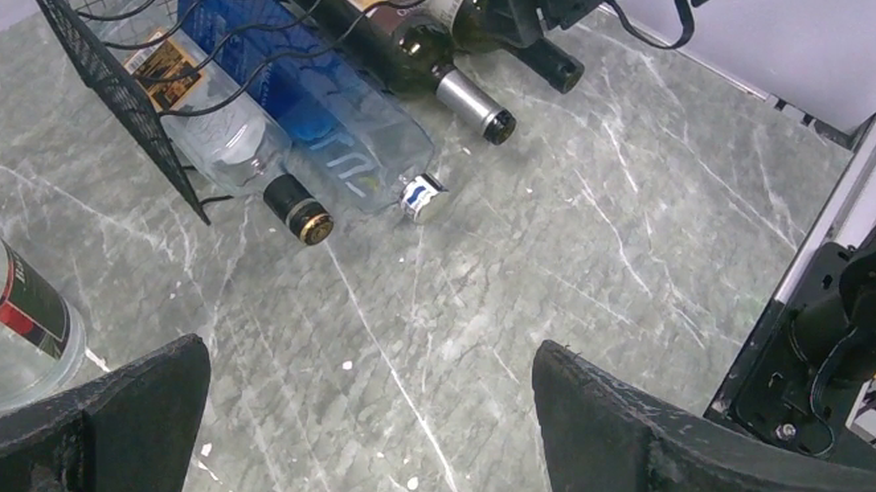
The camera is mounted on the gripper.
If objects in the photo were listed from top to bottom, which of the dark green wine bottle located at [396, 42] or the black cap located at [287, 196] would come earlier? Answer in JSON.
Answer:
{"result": "the dark green wine bottle"}
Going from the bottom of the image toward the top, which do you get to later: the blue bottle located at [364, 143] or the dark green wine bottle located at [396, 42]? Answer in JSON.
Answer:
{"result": "the dark green wine bottle"}
